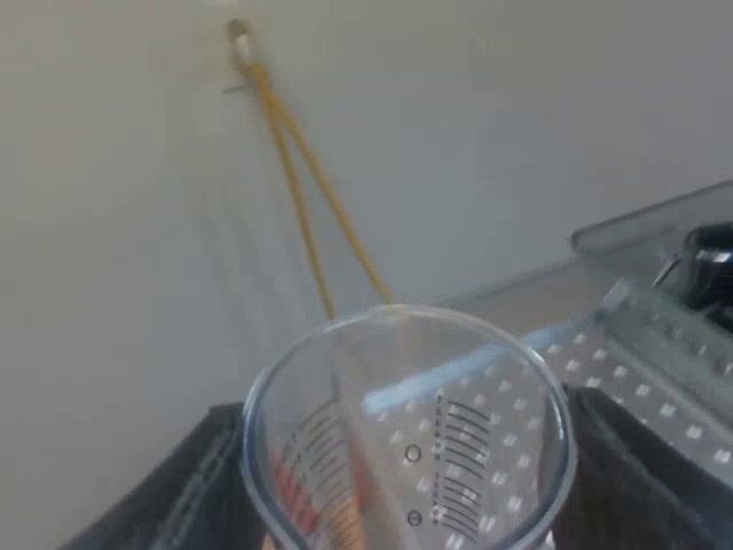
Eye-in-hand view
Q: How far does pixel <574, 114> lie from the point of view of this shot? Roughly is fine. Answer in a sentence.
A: It's roughly 107 cm from the lens.
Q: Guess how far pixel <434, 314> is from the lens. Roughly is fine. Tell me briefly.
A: Estimated at 14 cm.
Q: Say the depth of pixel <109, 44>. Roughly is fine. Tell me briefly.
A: Around 88 cm.
